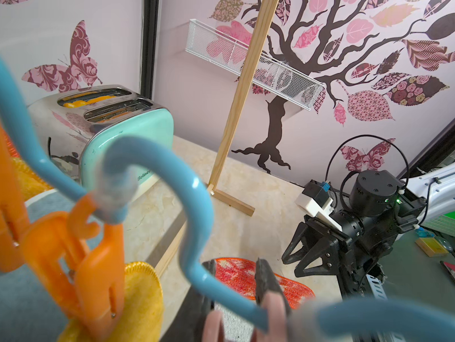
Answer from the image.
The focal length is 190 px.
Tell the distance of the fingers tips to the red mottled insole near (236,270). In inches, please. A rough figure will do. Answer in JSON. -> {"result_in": 14}
